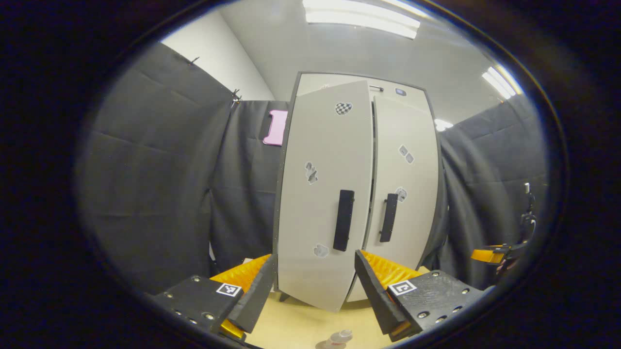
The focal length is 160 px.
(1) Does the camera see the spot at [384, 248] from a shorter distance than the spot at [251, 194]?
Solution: Yes
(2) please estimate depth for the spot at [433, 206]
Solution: 12.9in
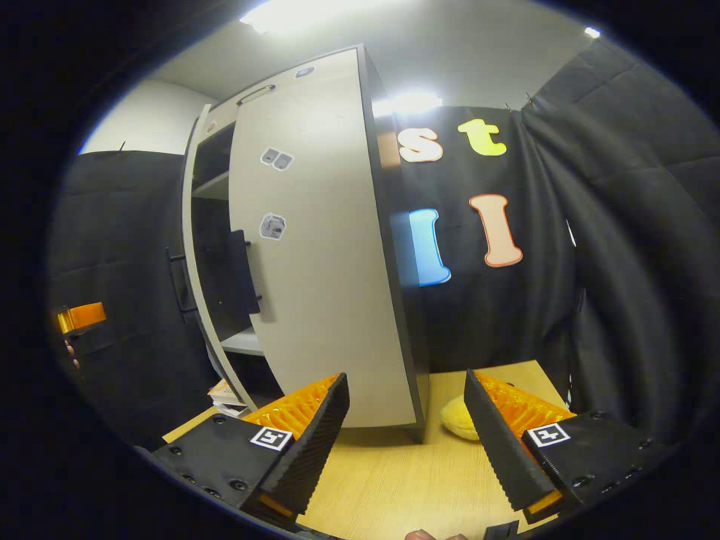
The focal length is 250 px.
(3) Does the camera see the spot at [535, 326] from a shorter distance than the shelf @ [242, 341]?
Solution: No
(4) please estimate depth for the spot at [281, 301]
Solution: 14.0in
